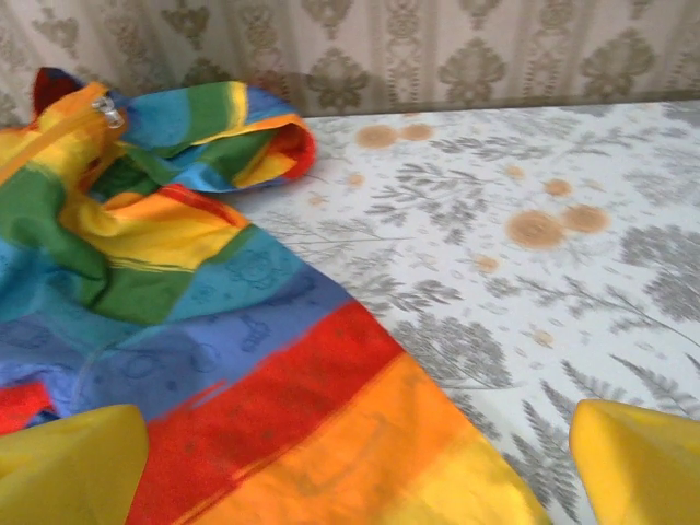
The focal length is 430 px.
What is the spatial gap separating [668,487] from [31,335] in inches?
11.59

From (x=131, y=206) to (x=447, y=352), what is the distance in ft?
0.856

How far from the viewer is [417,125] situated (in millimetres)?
429

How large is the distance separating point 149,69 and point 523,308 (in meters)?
0.451

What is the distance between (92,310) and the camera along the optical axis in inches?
12.19

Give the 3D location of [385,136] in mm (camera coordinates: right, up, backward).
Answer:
(32, 125, -423)

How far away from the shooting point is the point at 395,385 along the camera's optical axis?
0.255 m

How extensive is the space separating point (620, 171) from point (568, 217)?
78 mm

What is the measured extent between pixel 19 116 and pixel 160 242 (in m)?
0.352

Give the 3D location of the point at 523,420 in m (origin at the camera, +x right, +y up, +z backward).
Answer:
(0.096, -0.089, -0.238)

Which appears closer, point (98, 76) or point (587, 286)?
point (587, 286)

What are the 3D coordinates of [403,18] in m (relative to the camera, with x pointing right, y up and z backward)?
(0.047, 0.232, -0.403)

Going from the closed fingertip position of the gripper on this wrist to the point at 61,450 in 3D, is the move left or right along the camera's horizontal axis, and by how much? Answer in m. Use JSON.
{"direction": "left", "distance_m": 0.050}

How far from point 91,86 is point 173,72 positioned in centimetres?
13.8

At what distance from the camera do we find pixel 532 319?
0.913ft

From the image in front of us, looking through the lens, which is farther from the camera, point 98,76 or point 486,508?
point 98,76

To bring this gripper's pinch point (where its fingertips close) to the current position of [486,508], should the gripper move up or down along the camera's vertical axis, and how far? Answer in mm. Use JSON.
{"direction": "down", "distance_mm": 86}

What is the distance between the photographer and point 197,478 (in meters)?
0.232

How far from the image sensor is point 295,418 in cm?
24.9

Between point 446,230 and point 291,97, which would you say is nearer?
point 446,230

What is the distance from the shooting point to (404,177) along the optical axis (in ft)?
1.251

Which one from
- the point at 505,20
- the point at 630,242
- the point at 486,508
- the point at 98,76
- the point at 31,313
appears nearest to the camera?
the point at 486,508

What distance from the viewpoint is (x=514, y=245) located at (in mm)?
320

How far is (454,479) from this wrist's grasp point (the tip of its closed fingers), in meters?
0.156

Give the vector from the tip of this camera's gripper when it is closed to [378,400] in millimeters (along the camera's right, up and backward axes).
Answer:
(14, -46, -157)

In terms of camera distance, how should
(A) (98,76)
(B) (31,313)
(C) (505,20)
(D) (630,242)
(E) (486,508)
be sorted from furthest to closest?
(A) (98,76) > (C) (505,20) > (D) (630,242) > (B) (31,313) > (E) (486,508)

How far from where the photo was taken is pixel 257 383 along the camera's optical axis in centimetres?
26.3
